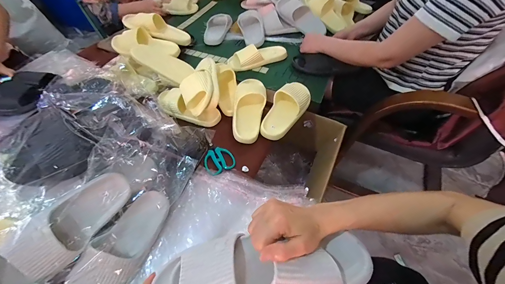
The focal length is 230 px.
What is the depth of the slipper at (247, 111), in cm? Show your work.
Edges: (252, 78), (245, 144)
True size across the view: about 21.4 cm
Size in pixels = sqrt((252 - 245)^2 + (144 - 78)^2) = 66 px
Distance = focal length * true size / size in pixels = 230 * 21.4 / 66 = 74.6 cm
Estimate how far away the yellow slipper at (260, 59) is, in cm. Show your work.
Edges: (226, 63), (283, 47)
True size across the view: about 23.8 cm
Size in pixels = sqrt((283 - 226)^2 + (63 - 47)^2) = 59 px
Distance = focal length * true size / size in pixels = 230 * 23.8 / 59 = 92.8 cm
